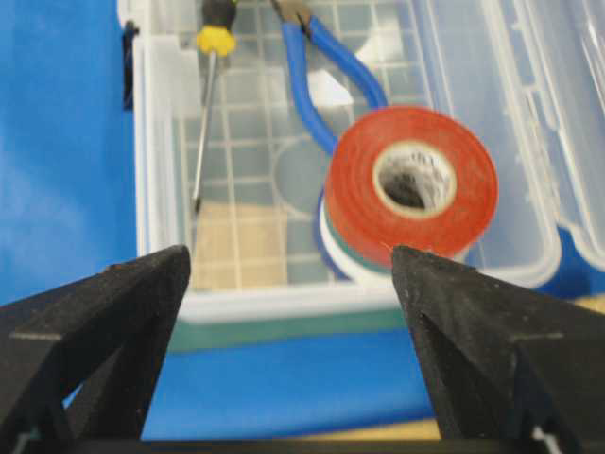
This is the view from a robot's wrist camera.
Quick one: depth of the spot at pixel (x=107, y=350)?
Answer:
I'd say 103mm.
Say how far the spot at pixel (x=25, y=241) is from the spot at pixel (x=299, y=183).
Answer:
Around 151mm, point to point.
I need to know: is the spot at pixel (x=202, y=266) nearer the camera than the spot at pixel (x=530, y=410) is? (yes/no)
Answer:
no
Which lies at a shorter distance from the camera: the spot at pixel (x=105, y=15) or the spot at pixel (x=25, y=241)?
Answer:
The spot at pixel (x=25, y=241) is closest.
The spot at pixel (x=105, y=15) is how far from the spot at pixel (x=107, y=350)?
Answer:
Around 327mm, point to point.
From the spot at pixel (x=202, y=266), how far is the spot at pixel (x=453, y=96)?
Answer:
That's roughly 172mm.
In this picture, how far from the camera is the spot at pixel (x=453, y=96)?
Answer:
The camera is 354mm from the spot at pixel (x=453, y=96).
